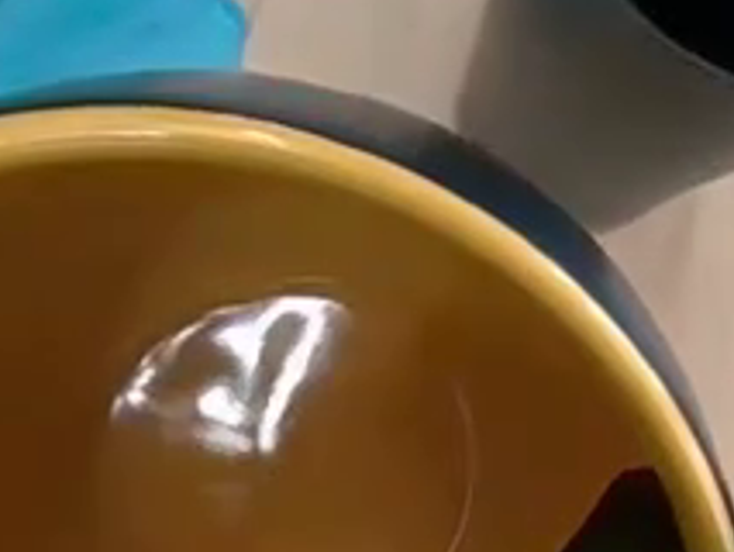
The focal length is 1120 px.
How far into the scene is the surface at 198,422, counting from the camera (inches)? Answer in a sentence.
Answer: The camera is 6 inches from the surface at 198,422.
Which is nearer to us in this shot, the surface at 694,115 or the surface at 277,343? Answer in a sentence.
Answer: The nearer one is the surface at 277,343.
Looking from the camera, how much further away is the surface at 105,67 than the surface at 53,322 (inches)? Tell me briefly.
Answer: Close to 11 inches.
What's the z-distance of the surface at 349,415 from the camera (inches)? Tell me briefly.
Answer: 6 inches or so.
